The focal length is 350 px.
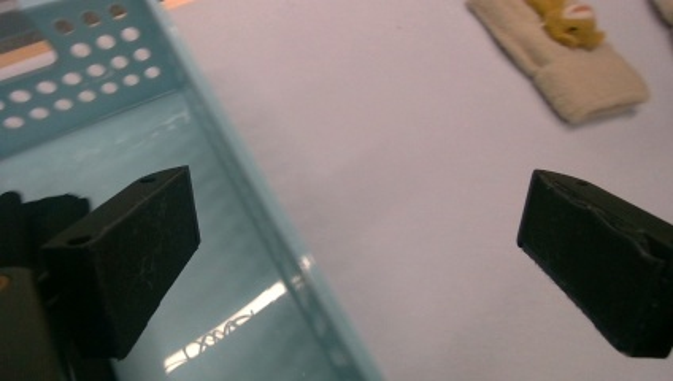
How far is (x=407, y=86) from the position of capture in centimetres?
28.0

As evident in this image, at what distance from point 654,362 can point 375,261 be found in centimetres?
16.9

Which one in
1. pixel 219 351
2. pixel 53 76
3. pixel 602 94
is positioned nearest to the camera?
pixel 219 351

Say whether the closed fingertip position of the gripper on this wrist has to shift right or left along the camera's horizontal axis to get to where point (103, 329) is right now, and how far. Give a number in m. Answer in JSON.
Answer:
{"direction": "left", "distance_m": 0.050}

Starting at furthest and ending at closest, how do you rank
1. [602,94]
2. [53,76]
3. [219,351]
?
[602,94]
[53,76]
[219,351]

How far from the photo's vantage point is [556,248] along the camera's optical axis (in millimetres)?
74

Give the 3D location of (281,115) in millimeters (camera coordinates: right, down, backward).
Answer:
(-41, -57, -259)

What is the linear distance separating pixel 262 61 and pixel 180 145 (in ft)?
0.32

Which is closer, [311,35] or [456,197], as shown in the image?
[456,197]

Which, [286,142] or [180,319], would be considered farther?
[286,142]

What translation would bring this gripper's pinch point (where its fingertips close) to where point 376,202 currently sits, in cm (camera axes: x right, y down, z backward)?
(1.7, 0.6, -12.0)

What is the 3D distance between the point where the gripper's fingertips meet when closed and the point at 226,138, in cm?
8.0

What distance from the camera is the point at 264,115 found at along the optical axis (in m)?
0.26

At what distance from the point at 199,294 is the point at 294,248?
96mm

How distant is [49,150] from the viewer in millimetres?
234

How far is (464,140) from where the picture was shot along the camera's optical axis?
0.849 ft

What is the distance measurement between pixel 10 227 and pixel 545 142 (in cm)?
34.7

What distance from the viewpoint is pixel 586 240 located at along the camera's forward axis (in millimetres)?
66

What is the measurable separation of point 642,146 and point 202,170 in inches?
12.98

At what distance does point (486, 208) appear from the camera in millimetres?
235

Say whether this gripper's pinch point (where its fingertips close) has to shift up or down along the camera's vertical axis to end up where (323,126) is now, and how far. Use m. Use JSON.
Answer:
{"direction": "up", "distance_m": 0.050}

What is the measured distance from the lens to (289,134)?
0.25 metres

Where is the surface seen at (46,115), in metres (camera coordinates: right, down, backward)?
(-0.192, -0.050, -0.227)

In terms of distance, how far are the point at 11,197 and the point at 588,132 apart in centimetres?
38.9

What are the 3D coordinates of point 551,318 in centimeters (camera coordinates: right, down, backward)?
(12.8, 7.6, -20.4)

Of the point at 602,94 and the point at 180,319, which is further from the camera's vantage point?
the point at 602,94

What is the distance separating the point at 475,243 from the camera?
22.3 cm
